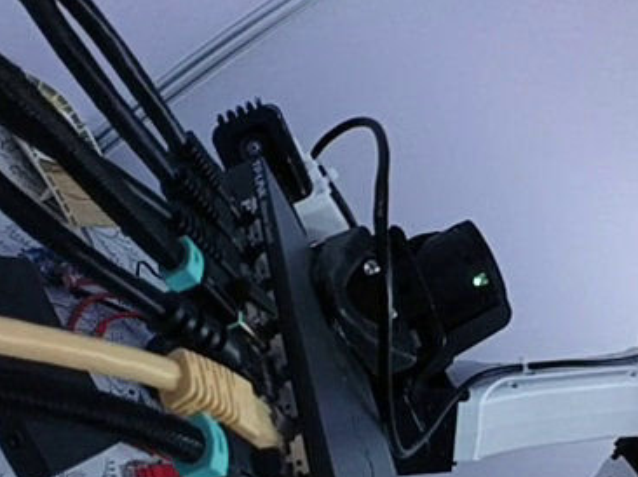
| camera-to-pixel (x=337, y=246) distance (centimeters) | 23.5 |
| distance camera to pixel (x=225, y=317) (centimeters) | 13.3 |
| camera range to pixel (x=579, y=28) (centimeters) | 75.8 |
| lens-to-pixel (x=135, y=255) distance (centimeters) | 69.2 |
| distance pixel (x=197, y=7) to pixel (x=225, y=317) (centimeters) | 73.2 |
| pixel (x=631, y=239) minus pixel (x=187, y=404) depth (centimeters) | 59.5 |
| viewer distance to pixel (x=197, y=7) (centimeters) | 76.7 |
